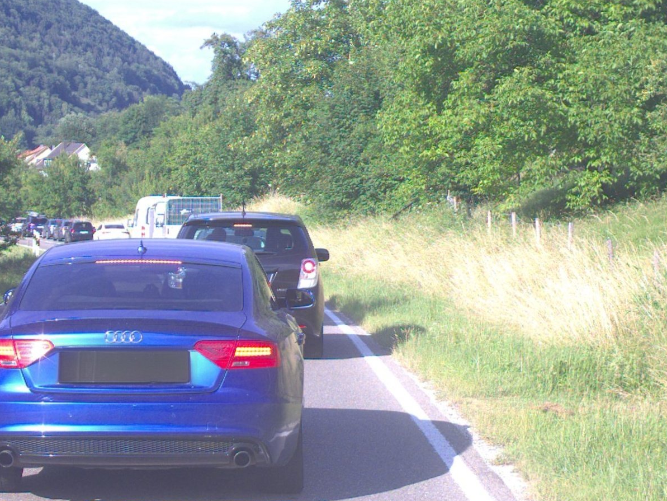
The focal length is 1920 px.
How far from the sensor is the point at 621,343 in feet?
60.2

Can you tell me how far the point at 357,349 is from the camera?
2264cm

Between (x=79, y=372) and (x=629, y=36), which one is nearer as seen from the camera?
(x=79, y=372)

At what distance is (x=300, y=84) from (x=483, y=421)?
212 feet

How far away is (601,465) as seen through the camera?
36.8ft

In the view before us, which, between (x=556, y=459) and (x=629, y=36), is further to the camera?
(x=629, y=36)

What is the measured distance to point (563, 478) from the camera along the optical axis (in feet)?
36.6

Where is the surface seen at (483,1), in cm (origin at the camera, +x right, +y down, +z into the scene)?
(349, -574, 4459)

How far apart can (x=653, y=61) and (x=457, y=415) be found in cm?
3007

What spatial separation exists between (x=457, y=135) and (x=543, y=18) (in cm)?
397

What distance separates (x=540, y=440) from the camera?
515 inches

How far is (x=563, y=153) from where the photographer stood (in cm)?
4541

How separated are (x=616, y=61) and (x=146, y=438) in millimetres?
36397

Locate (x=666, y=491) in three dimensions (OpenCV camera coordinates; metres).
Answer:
(1.65, 1.18, 9.53)

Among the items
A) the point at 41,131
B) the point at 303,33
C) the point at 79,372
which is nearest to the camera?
the point at 79,372

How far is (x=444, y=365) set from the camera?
1878cm

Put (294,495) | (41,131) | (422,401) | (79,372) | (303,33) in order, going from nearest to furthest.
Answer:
(79,372)
(294,495)
(422,401)
(41,131)
(303,33)

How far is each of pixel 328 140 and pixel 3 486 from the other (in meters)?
69.2

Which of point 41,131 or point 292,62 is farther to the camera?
point 292,62

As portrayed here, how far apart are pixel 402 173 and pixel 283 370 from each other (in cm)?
5125

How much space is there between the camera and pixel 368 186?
73024 millimetres

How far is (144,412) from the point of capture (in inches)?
365

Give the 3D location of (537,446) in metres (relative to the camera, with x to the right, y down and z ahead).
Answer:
(1.36, 1.30, 12.82)
